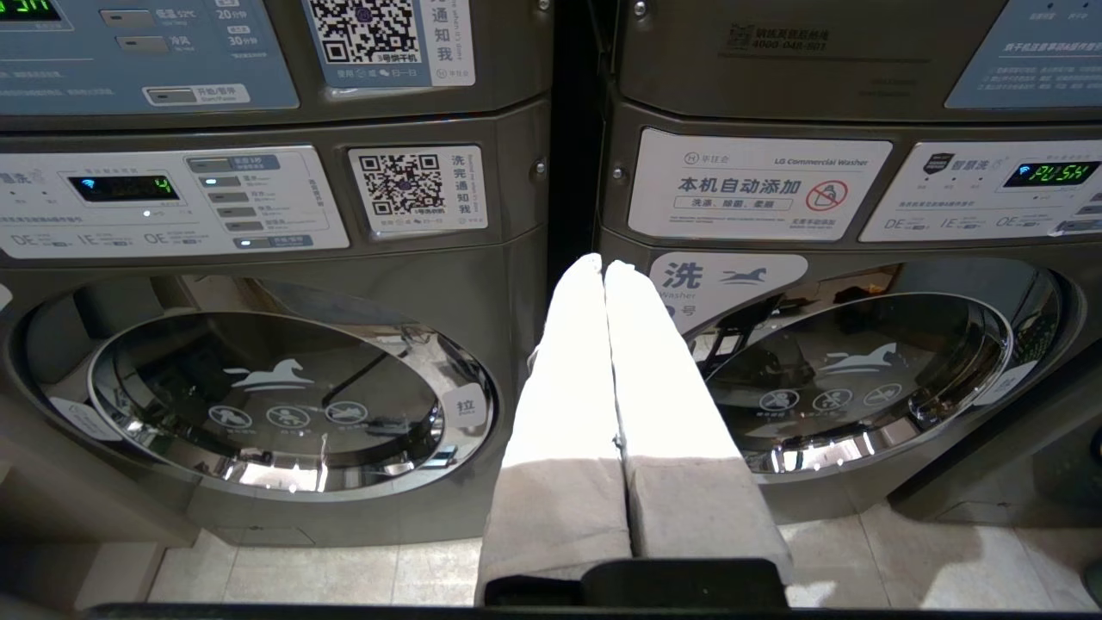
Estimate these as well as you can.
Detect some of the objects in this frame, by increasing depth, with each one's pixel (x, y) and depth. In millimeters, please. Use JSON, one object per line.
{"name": "gray washing machine", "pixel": [65, 65], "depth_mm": 347}
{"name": "gray washing machine", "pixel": [868, 229], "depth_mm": 497}
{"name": "gray washing machine", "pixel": [319, 336], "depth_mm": 621}
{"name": "gray washing machine", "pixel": [1037, 463], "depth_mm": 957}

